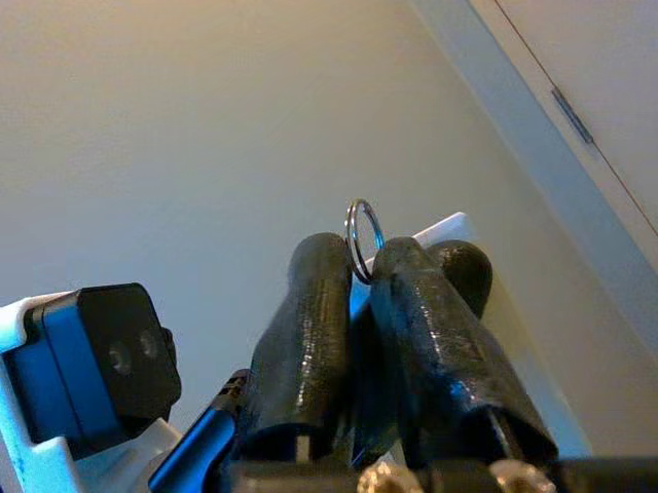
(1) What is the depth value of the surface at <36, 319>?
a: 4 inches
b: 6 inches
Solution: a
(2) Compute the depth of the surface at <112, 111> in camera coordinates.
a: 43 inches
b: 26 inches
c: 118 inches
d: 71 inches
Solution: b
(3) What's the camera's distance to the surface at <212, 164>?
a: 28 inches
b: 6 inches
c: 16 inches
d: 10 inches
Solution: a
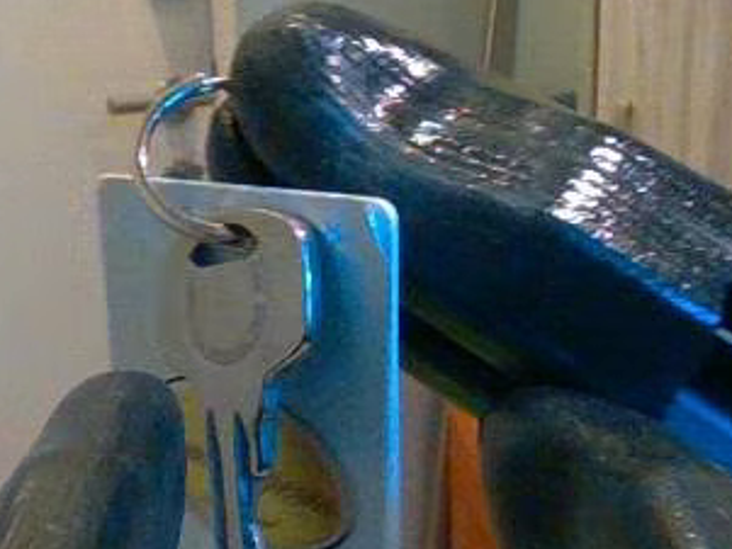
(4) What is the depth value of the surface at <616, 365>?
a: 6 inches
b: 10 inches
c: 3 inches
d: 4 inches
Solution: d
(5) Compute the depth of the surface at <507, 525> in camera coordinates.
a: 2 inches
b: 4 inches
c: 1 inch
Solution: b
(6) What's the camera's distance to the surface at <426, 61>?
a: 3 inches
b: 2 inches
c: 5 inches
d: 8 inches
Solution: c
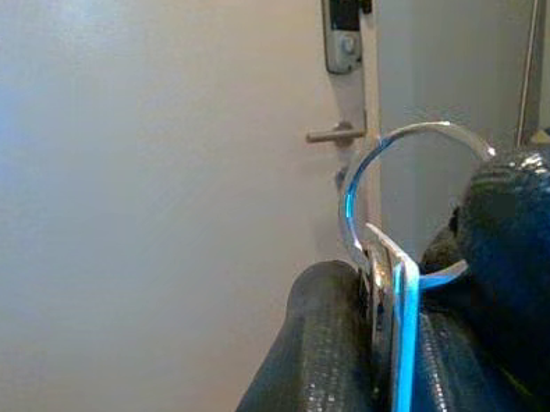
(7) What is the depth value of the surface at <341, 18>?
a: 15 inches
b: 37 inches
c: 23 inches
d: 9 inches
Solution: b
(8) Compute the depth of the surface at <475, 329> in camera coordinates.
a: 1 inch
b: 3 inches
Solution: b
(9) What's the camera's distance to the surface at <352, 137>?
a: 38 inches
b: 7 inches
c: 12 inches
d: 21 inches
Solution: a
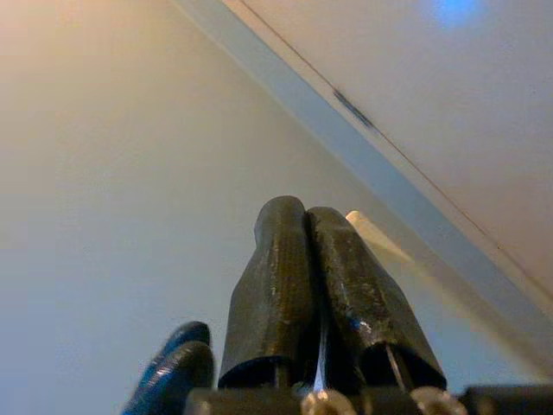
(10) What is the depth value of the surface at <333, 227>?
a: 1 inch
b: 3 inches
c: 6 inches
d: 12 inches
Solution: b
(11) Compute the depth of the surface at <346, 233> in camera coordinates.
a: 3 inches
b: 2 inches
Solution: a
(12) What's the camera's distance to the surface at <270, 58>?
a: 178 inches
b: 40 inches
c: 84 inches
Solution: b
